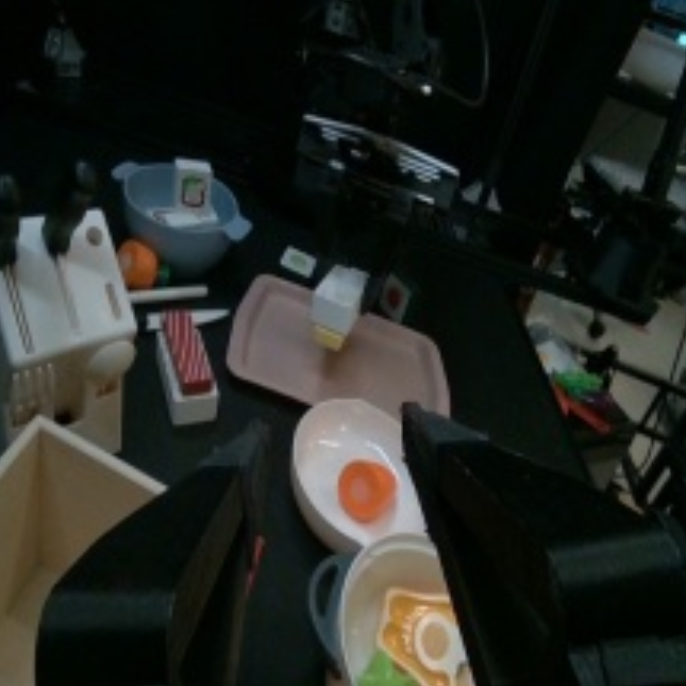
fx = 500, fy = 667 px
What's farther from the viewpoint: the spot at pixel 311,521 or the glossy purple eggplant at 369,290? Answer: I can't find the glossy purple eggplant in this picture.
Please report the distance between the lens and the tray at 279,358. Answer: 49.7 cm.
